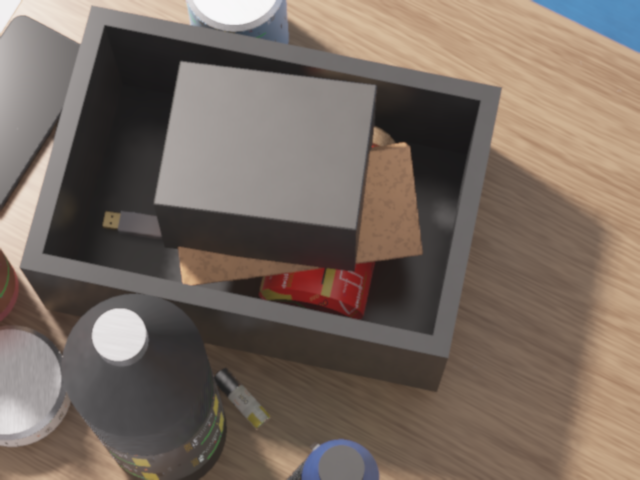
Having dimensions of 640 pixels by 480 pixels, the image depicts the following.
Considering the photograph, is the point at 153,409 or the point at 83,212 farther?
the point at 83,212

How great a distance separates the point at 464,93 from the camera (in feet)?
3.974

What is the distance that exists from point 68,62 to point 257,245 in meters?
0.260

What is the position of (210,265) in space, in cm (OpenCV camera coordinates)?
(-7.7, 1.8, 121.0)

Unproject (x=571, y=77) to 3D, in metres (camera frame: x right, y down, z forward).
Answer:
(0.197, -0.127, 1.343)

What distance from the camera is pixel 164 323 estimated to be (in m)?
1.018

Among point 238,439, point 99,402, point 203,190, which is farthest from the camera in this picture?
point 238,439

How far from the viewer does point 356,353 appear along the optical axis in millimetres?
1206

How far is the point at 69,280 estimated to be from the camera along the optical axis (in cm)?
118.1

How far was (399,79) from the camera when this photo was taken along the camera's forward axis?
1214 millimetres

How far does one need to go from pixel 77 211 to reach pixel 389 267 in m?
0.237

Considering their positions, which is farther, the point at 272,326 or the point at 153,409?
the point at 272,326

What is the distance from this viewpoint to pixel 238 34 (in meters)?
1.224

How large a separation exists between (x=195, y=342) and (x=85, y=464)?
26.2 cm

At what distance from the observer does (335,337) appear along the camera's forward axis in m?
1.172

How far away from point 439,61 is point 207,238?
27.4cm

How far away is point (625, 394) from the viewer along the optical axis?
1.272 m

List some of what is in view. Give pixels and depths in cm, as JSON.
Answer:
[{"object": "battery", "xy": [241, 398], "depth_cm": 125.8}, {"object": "box", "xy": [266, 166], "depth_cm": 114.7}]
